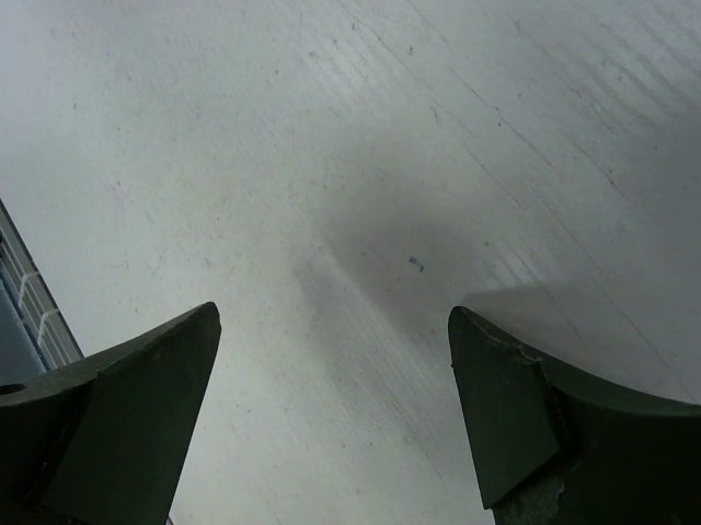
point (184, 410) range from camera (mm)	119
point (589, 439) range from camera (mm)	63
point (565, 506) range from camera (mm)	73
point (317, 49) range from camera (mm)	160
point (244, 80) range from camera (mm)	186
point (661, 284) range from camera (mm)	112
